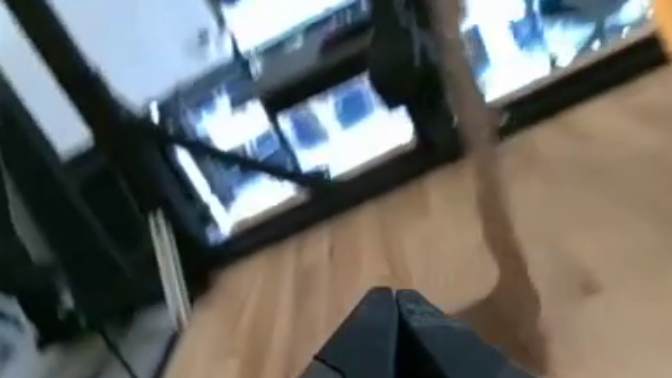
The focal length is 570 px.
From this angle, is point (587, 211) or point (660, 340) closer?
point (660, 340)

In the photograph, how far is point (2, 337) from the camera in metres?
2.150

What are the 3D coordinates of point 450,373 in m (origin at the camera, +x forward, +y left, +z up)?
(0.069, -0.014, -0.023)

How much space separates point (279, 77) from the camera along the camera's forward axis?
3.437 ft

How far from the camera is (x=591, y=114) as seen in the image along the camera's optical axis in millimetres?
633

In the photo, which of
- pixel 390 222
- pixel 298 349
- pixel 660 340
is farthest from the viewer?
pixel 390 222

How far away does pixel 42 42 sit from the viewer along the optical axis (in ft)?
2.116

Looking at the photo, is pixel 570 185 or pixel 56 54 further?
pixel 56 54

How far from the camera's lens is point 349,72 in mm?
995

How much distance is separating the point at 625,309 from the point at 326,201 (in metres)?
0.438

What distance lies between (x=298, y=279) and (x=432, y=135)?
245mm

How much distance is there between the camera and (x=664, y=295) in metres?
0.345

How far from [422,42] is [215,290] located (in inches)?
15.36

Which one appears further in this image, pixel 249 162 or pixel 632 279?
pixel 249 162

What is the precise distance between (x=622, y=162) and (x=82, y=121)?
58.7 centimetres

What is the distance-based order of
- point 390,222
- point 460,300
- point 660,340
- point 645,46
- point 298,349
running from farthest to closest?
point 645,46, point 390,222, point 298,349, point 460,300, point 660,340

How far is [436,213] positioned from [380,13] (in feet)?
0.812

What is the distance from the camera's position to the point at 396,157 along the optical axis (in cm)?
72.2

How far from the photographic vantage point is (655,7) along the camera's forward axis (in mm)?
481

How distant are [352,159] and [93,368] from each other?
241.5 cm

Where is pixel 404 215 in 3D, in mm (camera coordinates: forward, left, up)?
(629, -77, -30)

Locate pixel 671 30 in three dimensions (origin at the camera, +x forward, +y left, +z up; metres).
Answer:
(0.478, -0.285, 0.135)

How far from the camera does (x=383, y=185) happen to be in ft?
2.369
